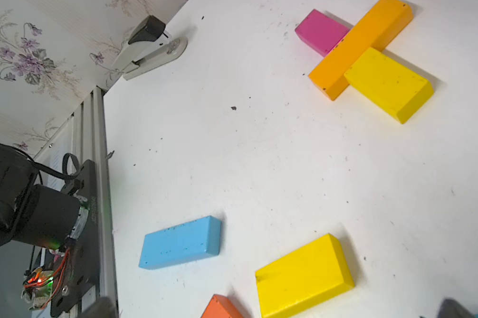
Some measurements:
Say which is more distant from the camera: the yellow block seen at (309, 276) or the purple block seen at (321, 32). The farther one is the purple block.
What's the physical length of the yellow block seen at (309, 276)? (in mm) I make the yellow block seen at (309, 276) about 62 mm.
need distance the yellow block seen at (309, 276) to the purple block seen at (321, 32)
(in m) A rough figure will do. About 0.20 m.
